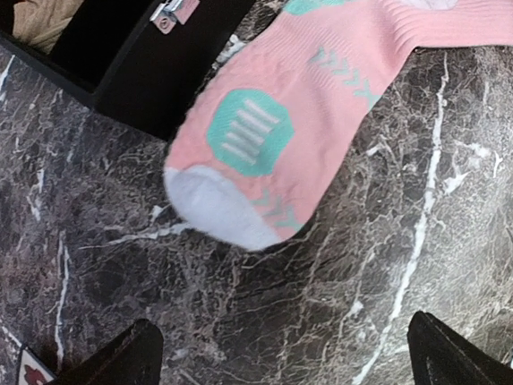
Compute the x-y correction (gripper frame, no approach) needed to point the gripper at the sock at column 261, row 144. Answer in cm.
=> Move the gripper 1.3 cm left and 3.2 cm up.
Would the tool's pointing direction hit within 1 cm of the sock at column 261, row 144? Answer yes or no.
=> No.
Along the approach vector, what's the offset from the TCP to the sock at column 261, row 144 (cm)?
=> About 10.2 cm, forward only.
